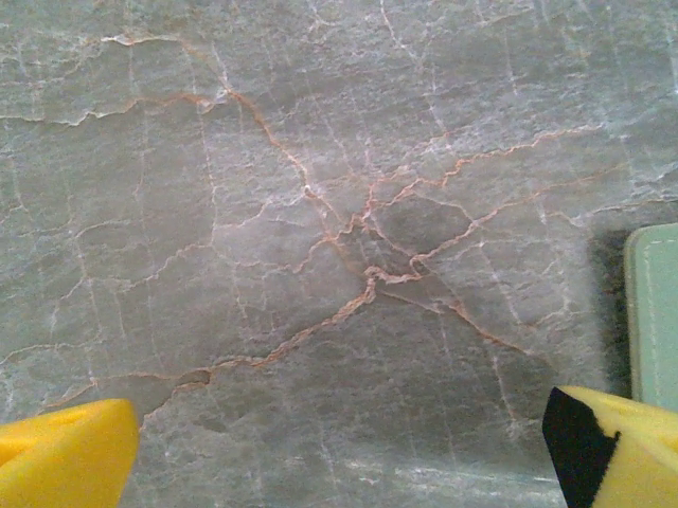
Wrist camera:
Distance of point (286, 38) from the lens?
a: 5.8 cm b: 11.3 cm
b: 11.3 cm
Point (600, 25) closer than 4 cm to the lens?
a: No b: Yes
a: No
Could you work out the distance between point (160, 38) and point (331, 329)?
a: 9.6 cm b: 19.4 cm c: 79.3 cm d: 39.2 cm
a: 9.6 cm
depth of point (558, 336)
a: 6.8 cm b: 10.6 cm c: 4.4 cm d: 16.5 cm
b: 10.6 cm
Estimate the camera's range to point (284, 349).
a: 11.6 cm b: 23.9 cm c: 49.4 cm
a: 11.6 cm
Has point (331, 329) got more than 22 cm of space between it and the camera?
a: Yes b: No
b: No
